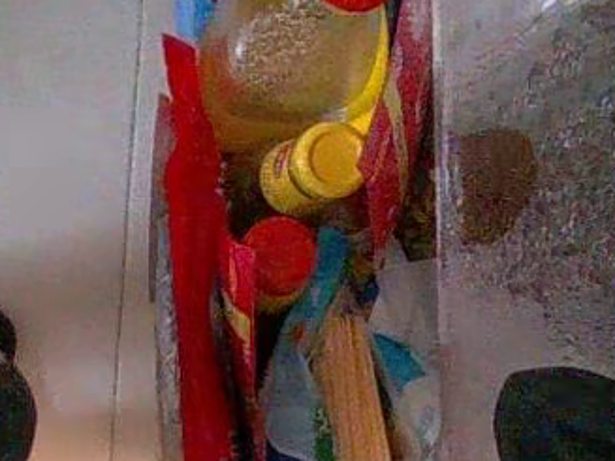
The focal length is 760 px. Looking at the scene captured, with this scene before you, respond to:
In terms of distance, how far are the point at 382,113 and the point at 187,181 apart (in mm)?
90

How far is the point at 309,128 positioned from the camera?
349mm

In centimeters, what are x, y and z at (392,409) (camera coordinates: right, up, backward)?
(4.0, -8.6, -36.7)

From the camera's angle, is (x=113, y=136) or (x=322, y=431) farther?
(x=113, y=136)

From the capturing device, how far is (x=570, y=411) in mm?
89

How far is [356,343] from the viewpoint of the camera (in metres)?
0.365

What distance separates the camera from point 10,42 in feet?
1.868

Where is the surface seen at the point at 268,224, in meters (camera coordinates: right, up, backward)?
(-0.018, 0.002, -0.346)

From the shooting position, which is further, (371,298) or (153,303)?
(153,303)

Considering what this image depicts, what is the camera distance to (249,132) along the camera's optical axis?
0.386 m

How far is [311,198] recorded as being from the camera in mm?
357

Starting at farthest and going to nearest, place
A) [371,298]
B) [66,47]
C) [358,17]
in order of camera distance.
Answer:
[66,47] > [371,298] > [358,17]

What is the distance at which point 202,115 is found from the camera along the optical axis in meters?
0.372

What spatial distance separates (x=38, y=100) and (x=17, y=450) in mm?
528

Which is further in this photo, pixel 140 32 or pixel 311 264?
pixel 140 32

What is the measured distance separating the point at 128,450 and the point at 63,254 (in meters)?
0.179

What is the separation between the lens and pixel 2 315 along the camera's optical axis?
575mm

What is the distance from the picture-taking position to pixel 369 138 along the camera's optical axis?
341mm

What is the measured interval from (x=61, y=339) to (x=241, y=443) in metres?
0.312

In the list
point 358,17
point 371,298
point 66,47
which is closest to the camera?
point 358,17

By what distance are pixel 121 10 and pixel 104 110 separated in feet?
0.253

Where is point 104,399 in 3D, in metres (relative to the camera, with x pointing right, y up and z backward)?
(-0.168, -0.141, -0.608)

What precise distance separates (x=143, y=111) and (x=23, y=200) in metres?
0.118
